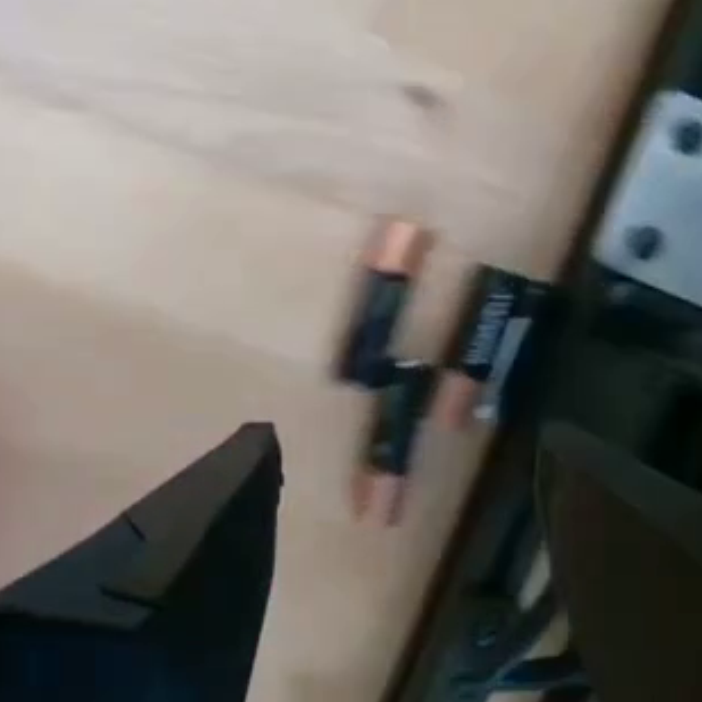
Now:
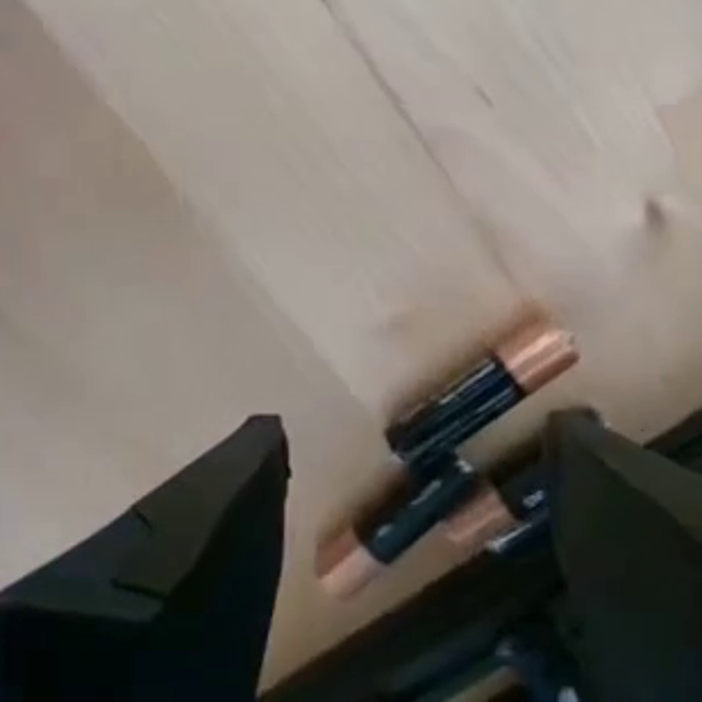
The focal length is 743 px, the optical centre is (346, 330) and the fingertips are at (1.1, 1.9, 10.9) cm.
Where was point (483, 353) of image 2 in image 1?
[367, 272]
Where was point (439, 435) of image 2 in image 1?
[368, 346]
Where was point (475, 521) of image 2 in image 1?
[446, 402]
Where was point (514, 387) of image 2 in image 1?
[398, 278]
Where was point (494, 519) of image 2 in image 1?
[459, 392]
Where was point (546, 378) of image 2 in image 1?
[417, 257]
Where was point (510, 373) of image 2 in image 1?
[388, 271]
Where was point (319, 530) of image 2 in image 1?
[341, 477]
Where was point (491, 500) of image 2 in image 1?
[452, 380]
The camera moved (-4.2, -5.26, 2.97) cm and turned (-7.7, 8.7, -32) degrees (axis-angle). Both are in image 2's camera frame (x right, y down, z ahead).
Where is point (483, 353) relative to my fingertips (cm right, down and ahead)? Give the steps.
Same point in image 1: (367, 272)
Lens distortion: small
Corrected for the turn = (367, 272) rotated by (7.7, -8.7, 32) degrees = (315, 164)
Parallax in y = 164 - 353 = -189 px
Pixels from centre = 164 - 330 = -166 px
Depth = (focal length * move down - pixels from centre * move ahead) / parallax = (743 * (-5.26) - (-166) * 2.97) / (-189) = (-3908.18 - (-493.02)) / (-189) = -3415.16 / (-189) = 18.1 cm
Right of the camera = (x - centre x) * depth / focal length = (483 - 346) * 18.1 / 743 = 3.3 cm
Down from the camera = (y - centre y) * depth / focal length = (353 - 330) * 18.1 / 743 = 0.6 cm
Offset = (right, down, depth) - fingertips = (3.3, 0.6, 18.1) - (1.1, 1.9, 10.9) = (2.2, -1.3, 7.2) cm
Between the fingers? no
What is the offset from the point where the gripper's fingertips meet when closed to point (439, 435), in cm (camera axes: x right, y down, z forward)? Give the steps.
Same point in image 1: (368, 346)
Lens distortion: small
Corrected for the turn = (368, 346) rotated by (7.7, -8.7, 32) degrees = (276, 229)
Parallax in y = 229 - 435 = -206 px
Pixels from centre = 229 - 330 = -101 px
Depth = (focal length * move down - pixels from centre * move ahead) / parallax = (743 * (-5.26) - (-101) * 2.97) / (-206) = (-3908.18 - (-299.97)) / (-206) = -3608.21 / (-206) = 17.5 cm
Right of the camera = (x - centre x) * depth / focal length = (439 - 346) * 17.5 / 743 = 2.2 cm
Down from the camera = (y - centre y) * depth / focal length = (435 - 330) * 17.5 / 743 = 2.5 cm
Offset = (right, down, depth) - fingertips = (2.2, 2.5, 17.5) - (1.1, 1.9, 10.9) = (1.1, 0.6, 6.6) cm
Between the fingers? no
